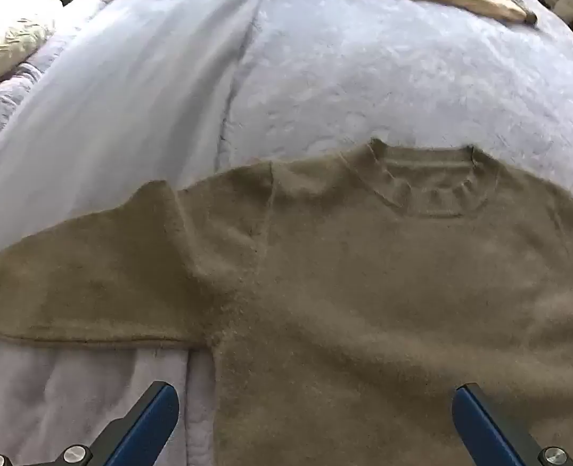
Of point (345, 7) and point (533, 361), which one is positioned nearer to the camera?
point (533, 361)

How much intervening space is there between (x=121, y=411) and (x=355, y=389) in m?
0.20

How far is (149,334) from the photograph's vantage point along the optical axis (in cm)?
24.9

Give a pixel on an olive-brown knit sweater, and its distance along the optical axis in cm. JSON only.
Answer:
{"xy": [390, 298], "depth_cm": 25.9}

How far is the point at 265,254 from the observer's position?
0.29 m

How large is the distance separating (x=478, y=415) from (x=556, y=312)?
252 mm

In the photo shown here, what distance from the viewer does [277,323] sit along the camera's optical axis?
255 mm

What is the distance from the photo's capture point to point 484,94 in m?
0.38

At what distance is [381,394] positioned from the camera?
217 millimetres

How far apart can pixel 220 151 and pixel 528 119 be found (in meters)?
0.42

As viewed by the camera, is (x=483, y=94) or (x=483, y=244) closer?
(x=483, y=244)

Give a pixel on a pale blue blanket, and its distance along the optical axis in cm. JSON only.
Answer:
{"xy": [108, 112], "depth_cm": 40.0}

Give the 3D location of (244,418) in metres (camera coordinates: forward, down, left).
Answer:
(0.219, 0.138, 0.034)

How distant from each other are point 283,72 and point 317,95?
2.92 inches

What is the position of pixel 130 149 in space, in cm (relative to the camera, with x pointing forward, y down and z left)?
(35.3, -10.5, 18.4)

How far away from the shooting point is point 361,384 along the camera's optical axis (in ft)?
0.73

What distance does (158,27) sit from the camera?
0.50m

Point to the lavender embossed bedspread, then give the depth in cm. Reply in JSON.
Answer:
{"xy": [416, 75], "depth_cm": 40.4}

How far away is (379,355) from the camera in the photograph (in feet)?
0.77

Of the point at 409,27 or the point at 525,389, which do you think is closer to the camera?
the point at 525,389
